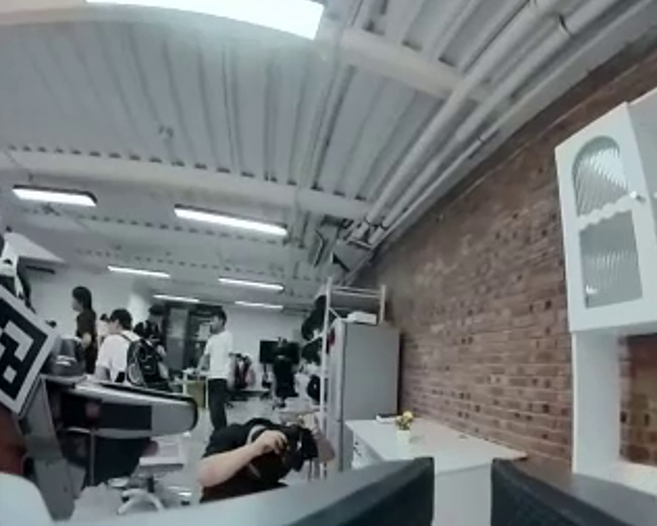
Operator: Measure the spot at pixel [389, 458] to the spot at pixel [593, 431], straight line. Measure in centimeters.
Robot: 91.1 cm
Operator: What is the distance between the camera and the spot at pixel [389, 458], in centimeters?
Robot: 125.2 cm
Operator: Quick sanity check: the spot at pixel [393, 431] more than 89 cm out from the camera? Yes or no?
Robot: Yes
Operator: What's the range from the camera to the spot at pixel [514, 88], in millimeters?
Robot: 1344 mm
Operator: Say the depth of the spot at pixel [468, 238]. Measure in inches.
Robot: 79.0 in
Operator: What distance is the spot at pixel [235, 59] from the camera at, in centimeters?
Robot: 214.8 cm
